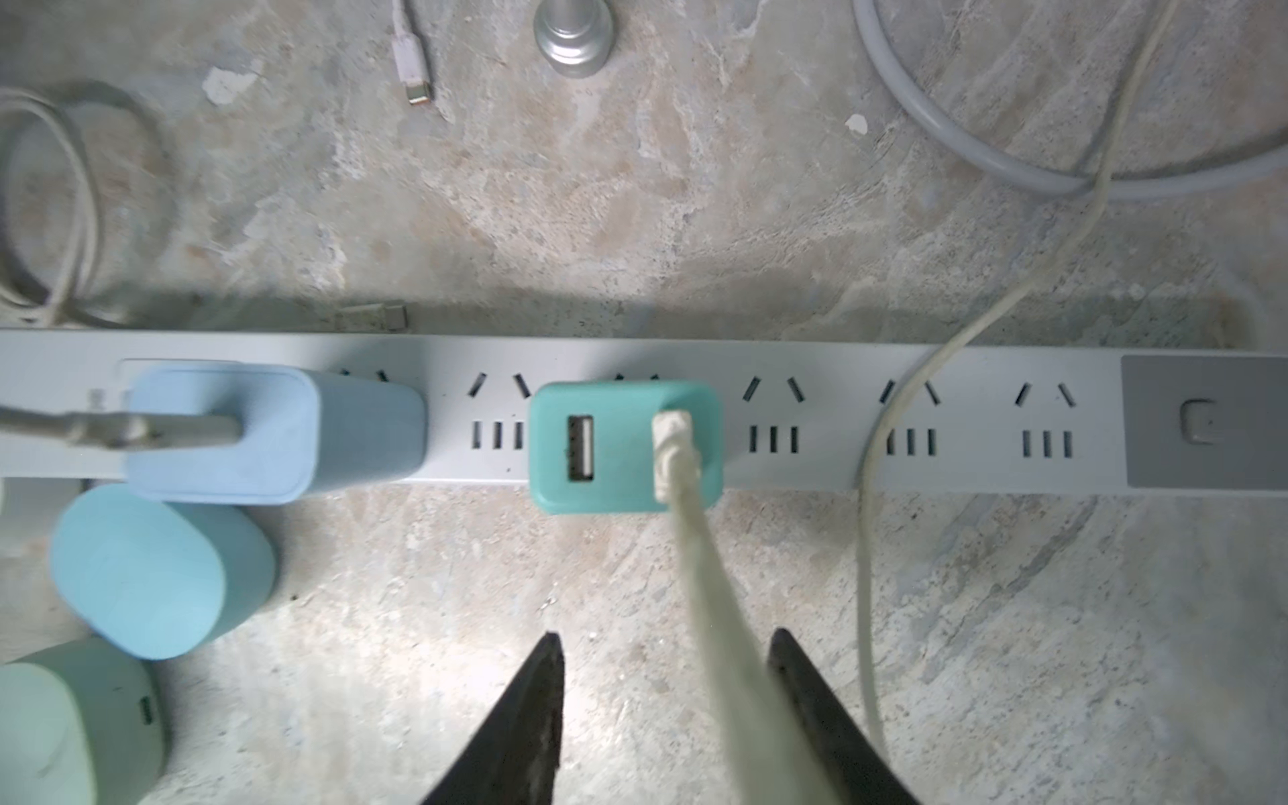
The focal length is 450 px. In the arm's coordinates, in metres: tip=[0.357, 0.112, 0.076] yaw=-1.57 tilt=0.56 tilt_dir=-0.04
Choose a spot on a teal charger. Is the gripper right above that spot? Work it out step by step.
Teal charger: pixel (587, 420)
Where the gripper would land: (652, 563)
Gap right in the picture ≈ -0.015 m
Gap up in the picture ≈ 0.046 m
Picture right, in the arm's axes = (cos(yaw), sin(yaw)) = (cos(-1.57), sin(-1.57)) = (0.001, -1.000)
Picture up, in the arm's axes = (-sin(yaw), cos(yaw)) = (1.000, 0.001)
Move = gap right * picture right + gap up * picture up = -0.015 * (0.001, -1.000) + 0.046 * (1.000, 0.001) = (0.046, 0.015) m
Goal = tip + move = (0.357, 0.112) + (0.046, 0.015) = (0.403, 0.127) m
Distance to move = sqrt(0.046^2 + 0.015^2) = 0.048 m
Lined up (within 0.02 m)? 0.048 >= 0.02, so no
